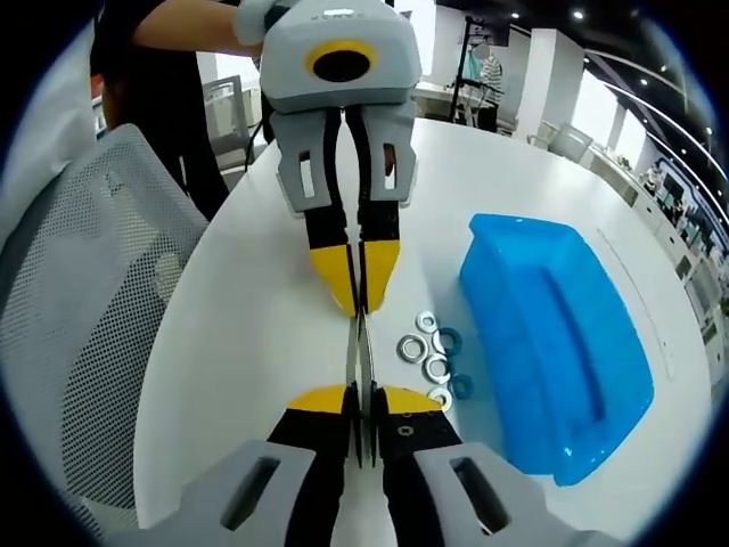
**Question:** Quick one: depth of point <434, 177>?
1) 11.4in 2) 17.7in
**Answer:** 1

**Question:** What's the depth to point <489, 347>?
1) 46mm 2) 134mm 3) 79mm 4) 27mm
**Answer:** 2

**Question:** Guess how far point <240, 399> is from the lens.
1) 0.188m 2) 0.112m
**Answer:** 2

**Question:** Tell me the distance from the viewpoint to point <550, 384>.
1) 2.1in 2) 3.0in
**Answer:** 2

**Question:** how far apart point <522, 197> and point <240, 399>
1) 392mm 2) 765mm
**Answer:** 1

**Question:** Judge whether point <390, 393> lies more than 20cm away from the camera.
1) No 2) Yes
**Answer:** 1

